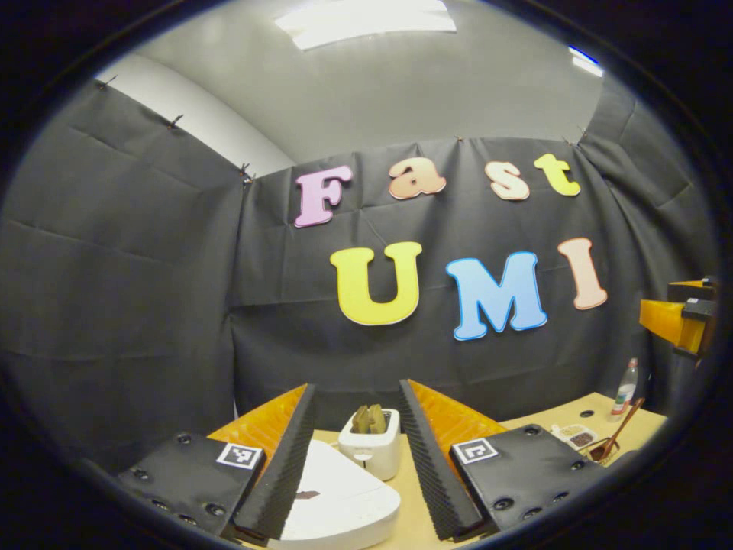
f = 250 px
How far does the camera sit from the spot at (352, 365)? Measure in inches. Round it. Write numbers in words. thirty-three inches
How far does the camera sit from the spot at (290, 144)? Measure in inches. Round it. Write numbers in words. one hundred inches
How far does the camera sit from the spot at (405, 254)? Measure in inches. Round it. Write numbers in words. thirty-five inches
